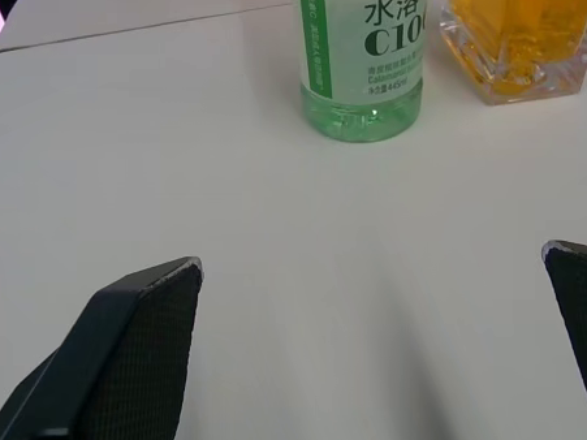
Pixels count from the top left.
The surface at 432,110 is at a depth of 27.0 cm.
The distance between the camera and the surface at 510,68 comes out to 24.7 cm.
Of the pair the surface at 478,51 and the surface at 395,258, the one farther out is the surface at 478,51.
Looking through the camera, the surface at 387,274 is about 19.6 cm away.
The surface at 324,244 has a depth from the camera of 21.2 cm.
